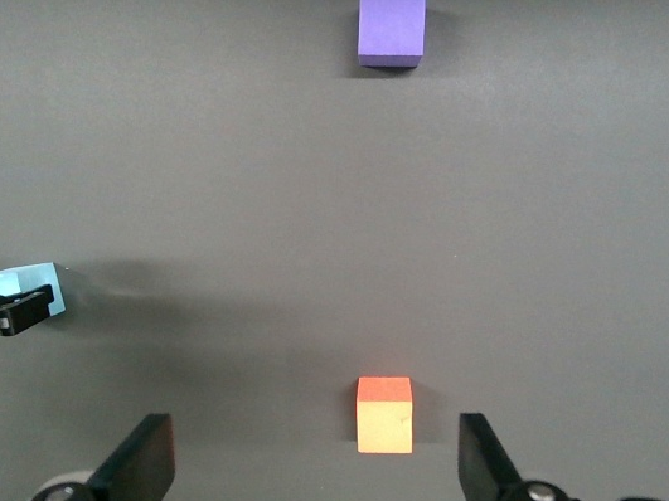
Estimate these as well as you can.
The spot at (610, 393) lies at roughly 56.2 centimeters from the camera.
The spot at (227, 25) lies at roughly 52.7 centimeters from the camera.
The spot at (306, 361) lies at roughly 58.8 centimeters from the camera.
The spot at (231, 164) lies at roughly 55.3 centimeters from the camera.
